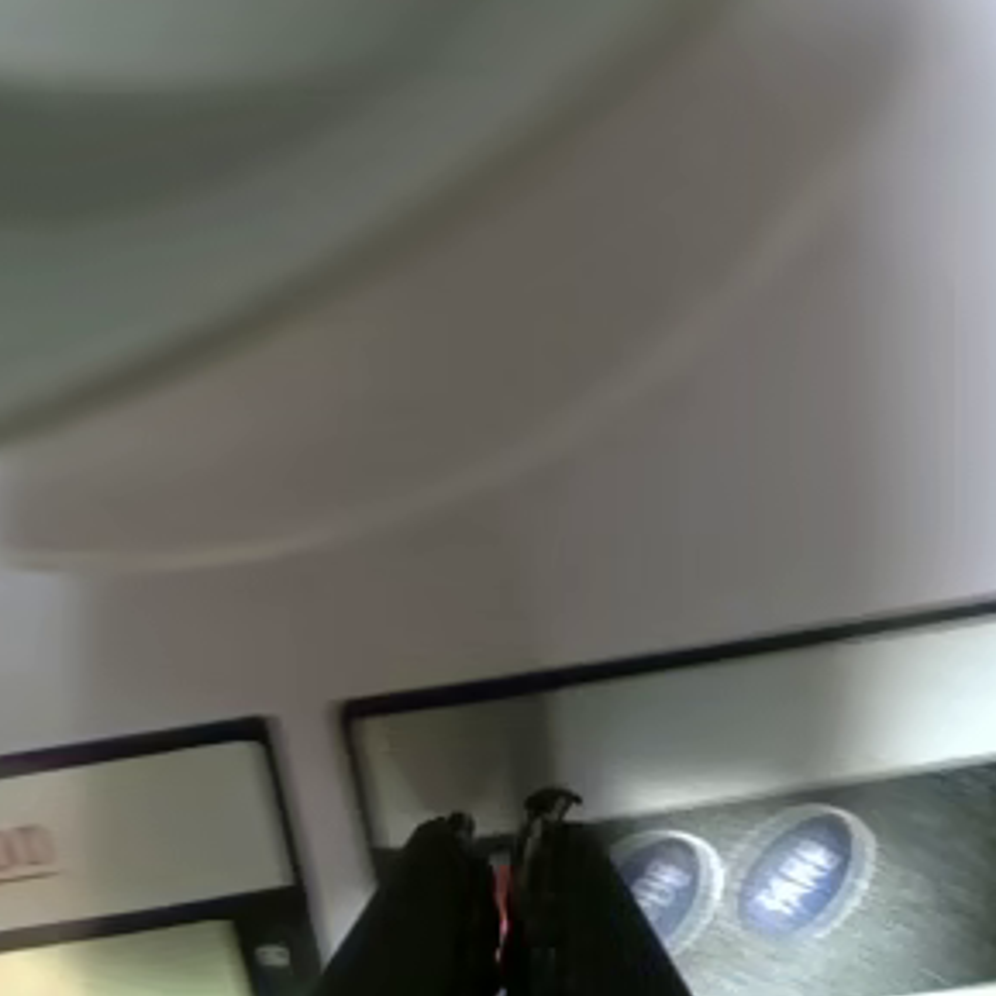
the blue TARE button located at [801, 887] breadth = 0.012 m
